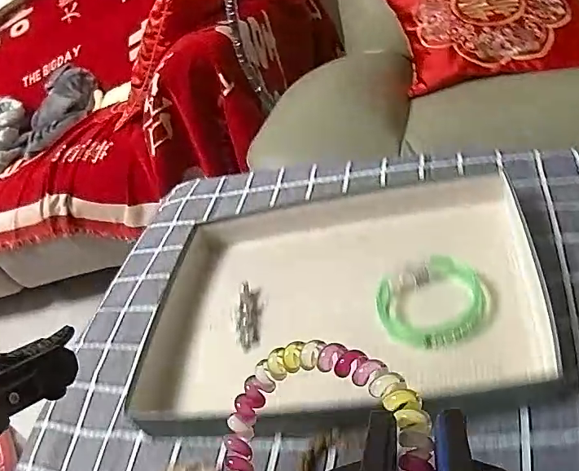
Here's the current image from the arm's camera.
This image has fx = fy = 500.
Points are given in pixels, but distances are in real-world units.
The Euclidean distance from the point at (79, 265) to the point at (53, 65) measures seven hundred eighty-three millimetres.
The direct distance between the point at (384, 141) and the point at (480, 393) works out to five hundred twenty-three millimetres.
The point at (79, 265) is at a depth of one thousand three hundred forty-three millimetres.
